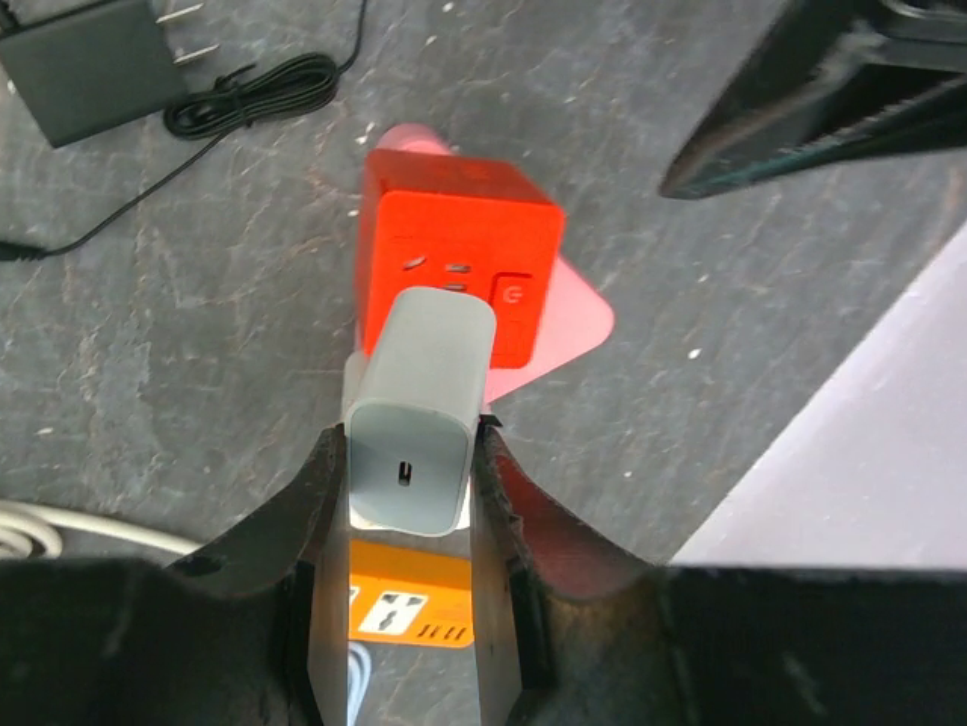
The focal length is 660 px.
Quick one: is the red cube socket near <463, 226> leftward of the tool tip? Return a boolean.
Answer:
False
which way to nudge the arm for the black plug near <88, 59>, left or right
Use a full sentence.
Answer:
From the hand's current position, the black plug near <88, 59> is to the left.
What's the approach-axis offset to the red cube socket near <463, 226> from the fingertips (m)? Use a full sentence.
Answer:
Projected onto the approach axis, the distance from the fingertips to the red cube socket near <463, 226> comes to 0.078 meters.
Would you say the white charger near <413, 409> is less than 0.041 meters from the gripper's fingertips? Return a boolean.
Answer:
True
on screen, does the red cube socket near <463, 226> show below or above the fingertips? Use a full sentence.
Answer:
In the picture, the red cube socket near <463, 226> is above the fingertips.
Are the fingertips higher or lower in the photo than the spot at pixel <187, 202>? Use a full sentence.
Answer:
The fingertips are lower in the photo.
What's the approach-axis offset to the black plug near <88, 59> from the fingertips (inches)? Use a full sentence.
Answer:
For the fingertips to be even with the black plug near <88, 59>, the arm must advance 4.6 inches.
